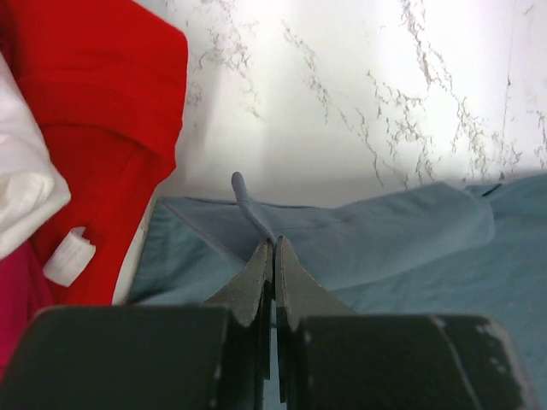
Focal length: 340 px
Question: Is the white label at (74, 252) over 1.2 inches across? Write 1 for yes and 0 for no.
Answer: 0

Question: Picture-wise, does getting the white label at (74, 252) to the red t-shirt at (99, 66) require moving it down or up?
Answer: Up.

Question: Does the red t-shirt at (99, 66) have to shift right or left so it's in the horizontal middle of the photo?
Answer: Right.

